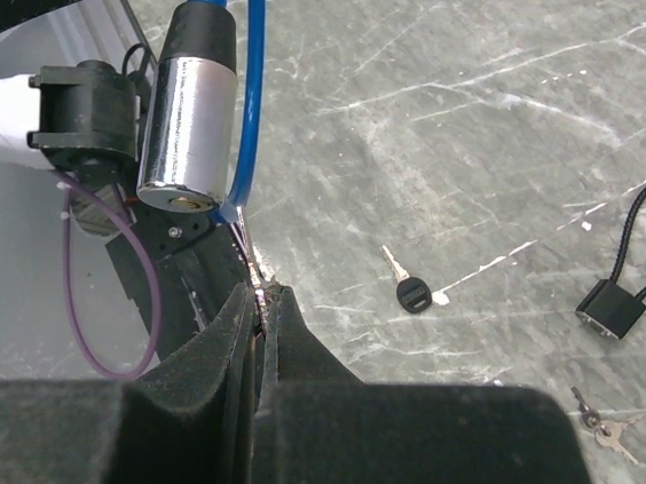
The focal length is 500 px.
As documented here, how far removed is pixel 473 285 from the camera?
418 millimetres

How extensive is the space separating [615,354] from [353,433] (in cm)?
42.5

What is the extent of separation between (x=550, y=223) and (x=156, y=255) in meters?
0.35

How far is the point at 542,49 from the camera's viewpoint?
0.43 m

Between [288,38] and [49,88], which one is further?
[288,38]

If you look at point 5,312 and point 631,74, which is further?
point 5,312

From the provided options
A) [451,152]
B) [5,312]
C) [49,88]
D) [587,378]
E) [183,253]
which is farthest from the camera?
[5,312]

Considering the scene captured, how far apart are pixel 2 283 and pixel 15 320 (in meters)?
0.05

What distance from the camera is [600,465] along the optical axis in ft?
1.26

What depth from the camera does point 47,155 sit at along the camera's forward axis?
36.2 cm

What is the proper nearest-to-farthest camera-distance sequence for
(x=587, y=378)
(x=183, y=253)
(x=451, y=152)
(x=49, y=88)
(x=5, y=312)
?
(x=49, y=88) < (x=587, y=378) < (x=451, y=152) < (x=183, y=253) < (x=5, y=312)

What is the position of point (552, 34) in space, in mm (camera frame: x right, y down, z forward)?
(193, -176, 430)

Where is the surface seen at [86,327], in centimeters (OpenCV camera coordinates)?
(-24.2, 8.8, 49.1)

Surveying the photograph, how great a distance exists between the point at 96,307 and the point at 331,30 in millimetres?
362

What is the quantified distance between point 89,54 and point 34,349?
331mm

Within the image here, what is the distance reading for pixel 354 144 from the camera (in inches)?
17.98

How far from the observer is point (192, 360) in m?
0.09

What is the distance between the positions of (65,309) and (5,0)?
0.42 m

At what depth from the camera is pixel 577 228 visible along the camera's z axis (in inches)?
16.01

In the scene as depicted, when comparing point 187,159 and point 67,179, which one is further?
point 67,179

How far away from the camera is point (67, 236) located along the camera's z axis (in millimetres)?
508

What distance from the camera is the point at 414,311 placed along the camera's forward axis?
42.3cm

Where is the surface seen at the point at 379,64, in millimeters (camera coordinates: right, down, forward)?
(51, -164, 460)
